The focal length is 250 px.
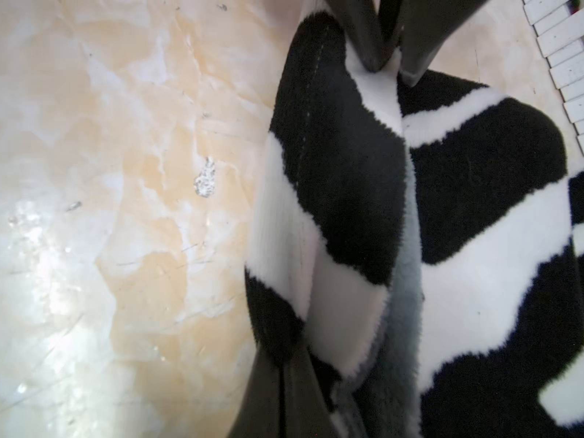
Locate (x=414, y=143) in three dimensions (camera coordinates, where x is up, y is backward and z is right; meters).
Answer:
(0.039, -0.141, 0.067)

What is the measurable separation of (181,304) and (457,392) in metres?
0.129

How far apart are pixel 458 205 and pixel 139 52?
0.173m

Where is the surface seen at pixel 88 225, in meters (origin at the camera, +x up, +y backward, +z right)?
(-0.002, -0.089, -0.078)

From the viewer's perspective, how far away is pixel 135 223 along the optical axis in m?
0.095

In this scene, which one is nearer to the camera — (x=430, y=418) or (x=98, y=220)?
(x=98, y=220)

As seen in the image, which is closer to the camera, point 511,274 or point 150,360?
point 150,360

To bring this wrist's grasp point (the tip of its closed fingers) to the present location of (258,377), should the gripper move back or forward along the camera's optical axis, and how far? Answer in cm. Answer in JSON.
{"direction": "back", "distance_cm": 2.5}

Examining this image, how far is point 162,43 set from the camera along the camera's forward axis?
111mm

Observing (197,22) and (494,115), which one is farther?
(494,115)

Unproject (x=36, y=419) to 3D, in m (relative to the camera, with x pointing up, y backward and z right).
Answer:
(-0.061, -0.075, -0.084)

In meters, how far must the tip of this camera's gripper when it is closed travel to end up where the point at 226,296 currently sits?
0.030

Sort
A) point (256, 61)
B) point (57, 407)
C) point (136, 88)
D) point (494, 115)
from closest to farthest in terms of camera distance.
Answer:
1. point (57, 407)
2. point (136, 88)
3. point (256, 61)
4. point (494, 115)

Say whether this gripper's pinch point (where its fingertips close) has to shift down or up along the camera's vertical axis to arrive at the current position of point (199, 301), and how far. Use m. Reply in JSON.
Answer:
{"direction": "up", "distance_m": 0.018}

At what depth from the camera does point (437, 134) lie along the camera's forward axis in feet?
0.473

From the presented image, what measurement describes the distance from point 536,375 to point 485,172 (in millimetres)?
98

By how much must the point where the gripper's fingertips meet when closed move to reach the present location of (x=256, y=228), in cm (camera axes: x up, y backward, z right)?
(4.6, -1.2, -1.0)

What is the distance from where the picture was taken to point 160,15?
113mm

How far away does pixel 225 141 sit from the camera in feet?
0.379

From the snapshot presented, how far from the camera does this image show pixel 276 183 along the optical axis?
0.356 ft

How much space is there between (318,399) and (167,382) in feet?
0.201

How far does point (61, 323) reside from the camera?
0.267ft

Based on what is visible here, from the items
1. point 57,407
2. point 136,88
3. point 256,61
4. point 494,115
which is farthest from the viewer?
point 494,115

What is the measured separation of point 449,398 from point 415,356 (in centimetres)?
2.4

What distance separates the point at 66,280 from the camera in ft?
0.275

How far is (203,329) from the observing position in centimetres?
9.8

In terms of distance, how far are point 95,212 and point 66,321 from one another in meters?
0.037
